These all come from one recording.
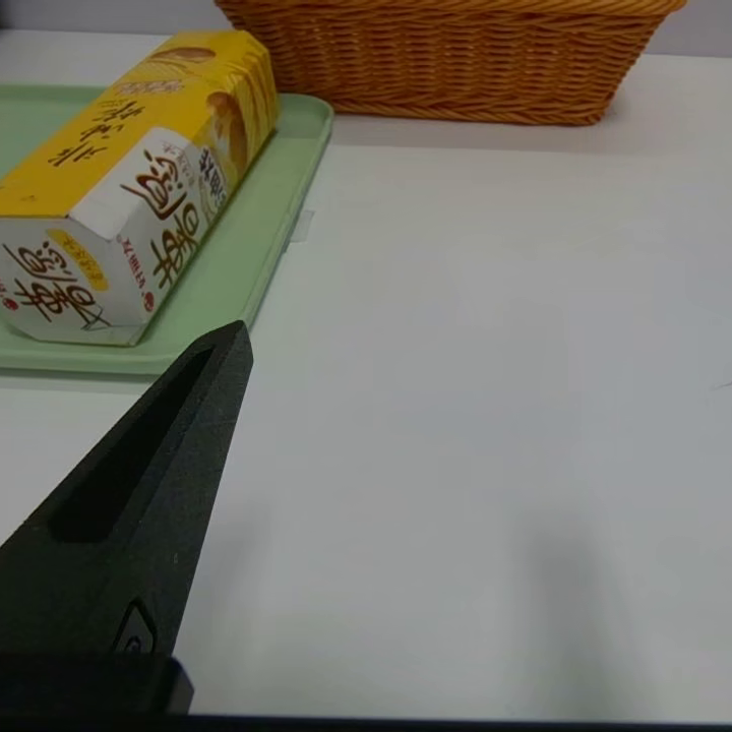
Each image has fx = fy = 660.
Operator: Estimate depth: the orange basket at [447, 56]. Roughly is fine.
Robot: ~0.41 metres.
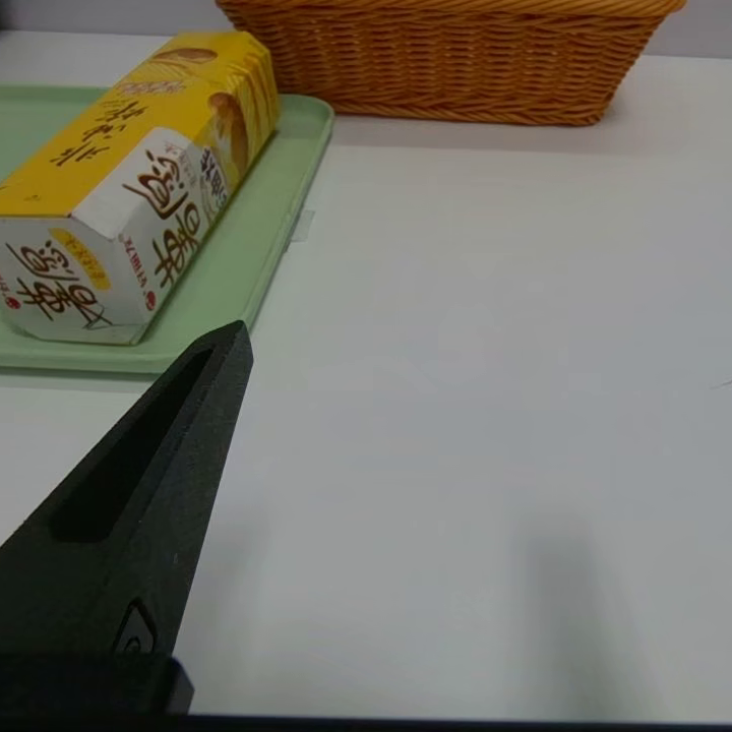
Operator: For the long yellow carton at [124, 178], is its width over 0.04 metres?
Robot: Yes.
